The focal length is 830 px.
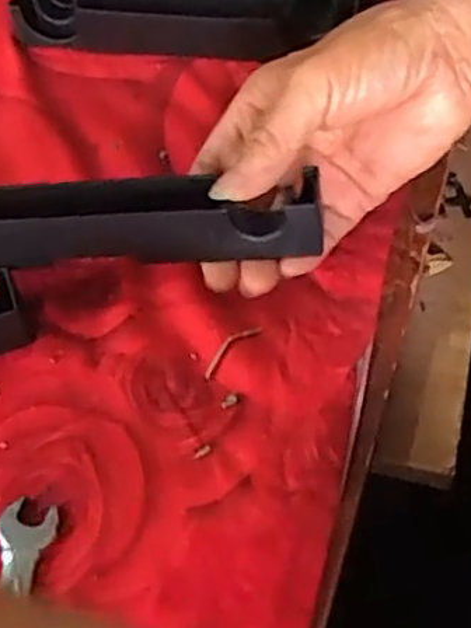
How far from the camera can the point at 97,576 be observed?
312 millimetres

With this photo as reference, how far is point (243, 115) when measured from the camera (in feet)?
1.168

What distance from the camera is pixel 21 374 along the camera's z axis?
14.24 inches

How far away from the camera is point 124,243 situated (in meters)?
0.342

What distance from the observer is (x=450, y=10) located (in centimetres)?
32.0

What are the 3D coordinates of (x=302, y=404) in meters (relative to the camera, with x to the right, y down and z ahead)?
(0.027, 0.036, 0.340)

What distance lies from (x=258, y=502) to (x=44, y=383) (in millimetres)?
106

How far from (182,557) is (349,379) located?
9.5 centimetres

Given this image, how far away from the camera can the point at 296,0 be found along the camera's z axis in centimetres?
44.9

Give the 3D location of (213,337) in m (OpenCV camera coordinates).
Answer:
(-0.009, 0.010, 0.362)

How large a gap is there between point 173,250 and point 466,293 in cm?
14.1

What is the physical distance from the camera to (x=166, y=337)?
364 mm

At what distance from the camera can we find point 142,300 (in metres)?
0.379

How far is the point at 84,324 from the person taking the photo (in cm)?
37.3

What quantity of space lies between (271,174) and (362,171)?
0.053m

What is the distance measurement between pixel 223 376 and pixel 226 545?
7.0 centimetres

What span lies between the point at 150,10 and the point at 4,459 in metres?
0.261

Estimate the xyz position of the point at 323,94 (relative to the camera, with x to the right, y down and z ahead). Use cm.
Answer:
(3.4, -8.5, 31.1)

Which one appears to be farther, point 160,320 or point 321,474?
point 160,320

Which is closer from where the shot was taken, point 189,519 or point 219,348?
point 189,519

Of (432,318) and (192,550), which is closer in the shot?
(192,550)
